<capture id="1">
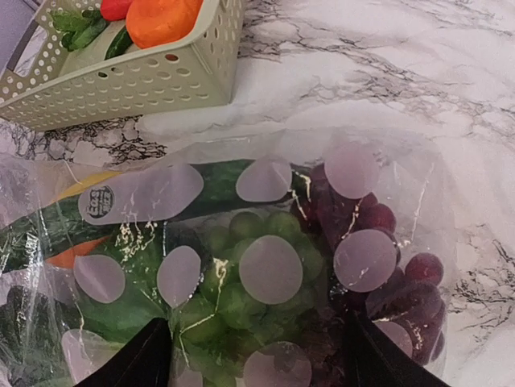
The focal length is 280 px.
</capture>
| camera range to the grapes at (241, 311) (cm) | 8.8 |
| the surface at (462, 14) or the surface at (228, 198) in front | surface at (228, 198) |
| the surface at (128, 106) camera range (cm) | 21.5 |
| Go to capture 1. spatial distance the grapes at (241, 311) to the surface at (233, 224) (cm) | 3.4 |
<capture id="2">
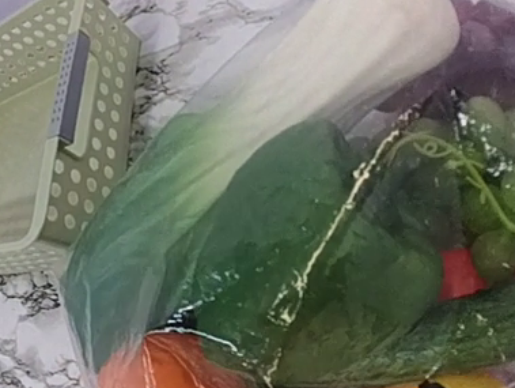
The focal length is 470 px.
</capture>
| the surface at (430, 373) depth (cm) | 15.1 |
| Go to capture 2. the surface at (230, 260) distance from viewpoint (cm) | 15.5 |
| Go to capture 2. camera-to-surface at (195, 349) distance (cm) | 16.1 |
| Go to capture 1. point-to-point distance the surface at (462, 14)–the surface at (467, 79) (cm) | 9.3 |
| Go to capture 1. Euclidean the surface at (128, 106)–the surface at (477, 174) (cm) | 28.0 |
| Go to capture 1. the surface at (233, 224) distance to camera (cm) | 10.6 |
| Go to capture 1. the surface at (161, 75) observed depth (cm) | 16.8 |
